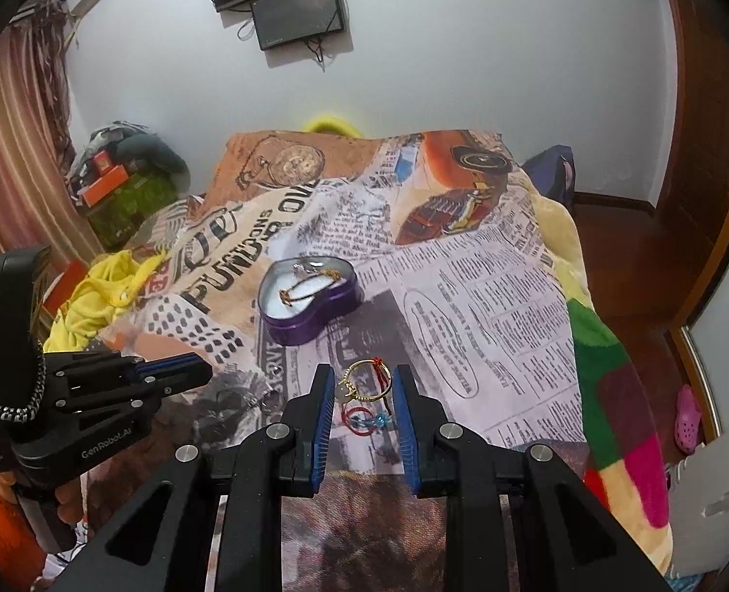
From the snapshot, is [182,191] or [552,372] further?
[182,191]

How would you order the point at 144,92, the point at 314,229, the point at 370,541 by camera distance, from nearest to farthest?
the point at 370,541 → the point at 314,229 → the point at 144,92

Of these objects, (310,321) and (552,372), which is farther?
(310,321)

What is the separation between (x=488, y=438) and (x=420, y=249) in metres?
0.23

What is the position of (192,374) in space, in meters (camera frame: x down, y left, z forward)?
(0.051, 0.113, 0.169)

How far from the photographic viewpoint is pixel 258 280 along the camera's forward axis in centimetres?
33.8

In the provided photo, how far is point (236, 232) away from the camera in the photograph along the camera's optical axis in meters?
0.43

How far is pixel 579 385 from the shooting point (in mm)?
187

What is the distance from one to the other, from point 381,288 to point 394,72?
1.28 m

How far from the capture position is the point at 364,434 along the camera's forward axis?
0.19 m

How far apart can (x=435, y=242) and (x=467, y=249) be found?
0.04 m

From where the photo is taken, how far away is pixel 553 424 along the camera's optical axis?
0.532 ft

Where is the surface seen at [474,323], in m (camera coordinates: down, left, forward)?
(0.024, -0.097, 0.250)

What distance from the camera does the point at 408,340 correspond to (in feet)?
0.81

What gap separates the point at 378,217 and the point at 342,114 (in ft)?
3.85

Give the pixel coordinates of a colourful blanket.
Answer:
(615, 407)

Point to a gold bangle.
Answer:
(368, 381)

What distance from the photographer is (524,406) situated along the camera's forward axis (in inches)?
6.98

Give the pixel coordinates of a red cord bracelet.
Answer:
(364, 416)

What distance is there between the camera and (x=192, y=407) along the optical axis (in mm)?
196
